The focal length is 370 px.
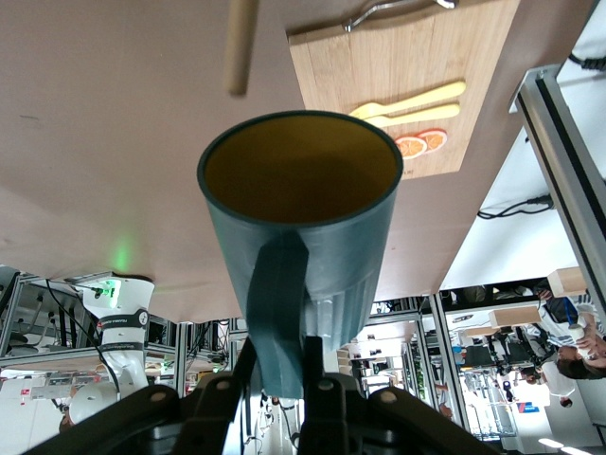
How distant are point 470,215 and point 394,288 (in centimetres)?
64.1

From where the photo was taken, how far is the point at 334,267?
13.2 cm

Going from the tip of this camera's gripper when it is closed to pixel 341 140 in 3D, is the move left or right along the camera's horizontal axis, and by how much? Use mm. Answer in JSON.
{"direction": "right", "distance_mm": 27}

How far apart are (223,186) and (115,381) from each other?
1.080m

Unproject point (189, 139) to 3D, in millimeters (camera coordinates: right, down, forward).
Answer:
(-173, -137, 547)

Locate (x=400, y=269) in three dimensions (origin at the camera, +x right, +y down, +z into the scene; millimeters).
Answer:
(317, 128, 1238)

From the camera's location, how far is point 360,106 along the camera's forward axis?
487mm

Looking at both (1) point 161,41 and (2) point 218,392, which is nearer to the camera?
(2) point 218,392

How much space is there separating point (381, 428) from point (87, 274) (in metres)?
1.129

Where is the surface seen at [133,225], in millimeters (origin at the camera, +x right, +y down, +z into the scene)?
(-371, -14, 783)

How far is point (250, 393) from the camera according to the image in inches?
5.06

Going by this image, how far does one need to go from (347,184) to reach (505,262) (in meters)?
1.290

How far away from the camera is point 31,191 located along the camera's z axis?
633 mm

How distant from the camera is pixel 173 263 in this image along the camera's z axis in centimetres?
101.3

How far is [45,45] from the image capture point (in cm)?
38.9

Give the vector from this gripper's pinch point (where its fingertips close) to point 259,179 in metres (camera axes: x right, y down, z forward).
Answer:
(-0.013, -0.088, 0.021)

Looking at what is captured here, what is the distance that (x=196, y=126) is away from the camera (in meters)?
0.522

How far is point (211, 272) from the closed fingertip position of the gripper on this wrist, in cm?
98.5

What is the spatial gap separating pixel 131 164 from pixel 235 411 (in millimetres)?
574

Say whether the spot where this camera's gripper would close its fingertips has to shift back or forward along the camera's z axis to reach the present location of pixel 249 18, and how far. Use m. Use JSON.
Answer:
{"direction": "forward", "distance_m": 0.216}

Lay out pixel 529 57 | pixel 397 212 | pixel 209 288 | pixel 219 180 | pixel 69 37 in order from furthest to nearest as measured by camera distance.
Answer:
pixel 209 288 > pixel 397 212 > pixel 529 57 > pixel 69 37 > pixel 219 180

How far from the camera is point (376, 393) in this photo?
113 millimetres

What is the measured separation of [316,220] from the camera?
205mm

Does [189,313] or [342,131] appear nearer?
[342,131]

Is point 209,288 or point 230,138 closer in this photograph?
point 230,138

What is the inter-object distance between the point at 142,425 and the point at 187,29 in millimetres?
399

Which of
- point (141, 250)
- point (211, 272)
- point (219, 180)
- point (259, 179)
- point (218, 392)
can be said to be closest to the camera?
point (218, 392)
